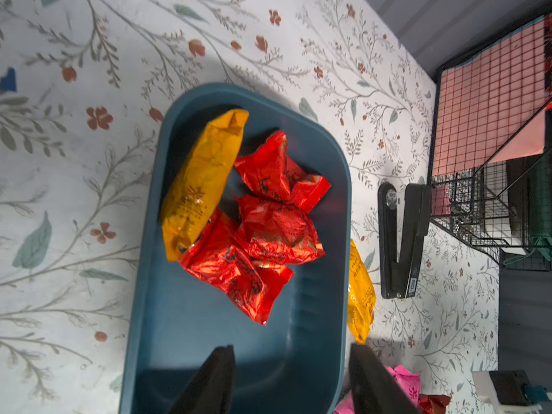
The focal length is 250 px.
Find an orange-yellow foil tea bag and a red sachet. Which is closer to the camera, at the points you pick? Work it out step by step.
Orange-yellow foil tea bag: at (192, 198), depth ≈ 15.6 cm
Red sachet: at (278, 235), depth ≈ 20.5 cm
Depths: 15.6 < 20.5
Answer: orange-yellow foil tea bag
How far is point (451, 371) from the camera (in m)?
0.45
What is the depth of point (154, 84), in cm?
20.5
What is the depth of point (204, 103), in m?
0.17
